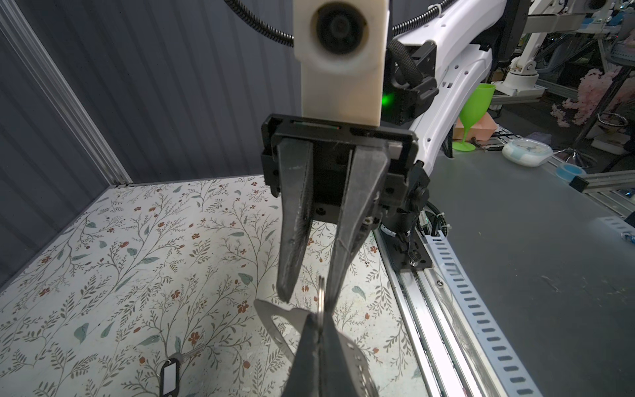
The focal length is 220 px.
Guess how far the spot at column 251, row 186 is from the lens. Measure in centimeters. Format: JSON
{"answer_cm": 61.3}
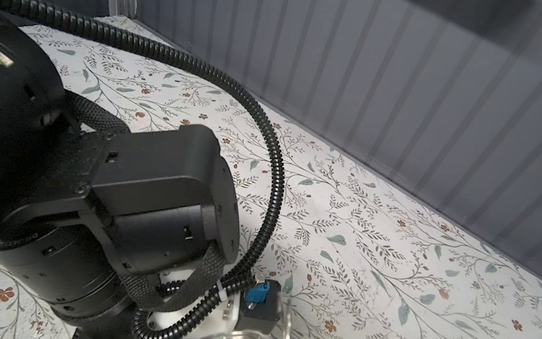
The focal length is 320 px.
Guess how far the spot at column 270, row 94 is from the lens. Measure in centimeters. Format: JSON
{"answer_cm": 75.7}
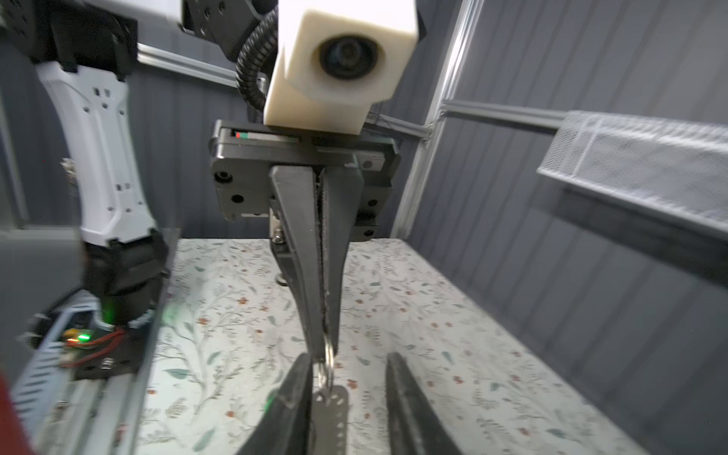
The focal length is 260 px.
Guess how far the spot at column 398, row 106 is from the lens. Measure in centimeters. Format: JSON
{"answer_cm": 81.3}
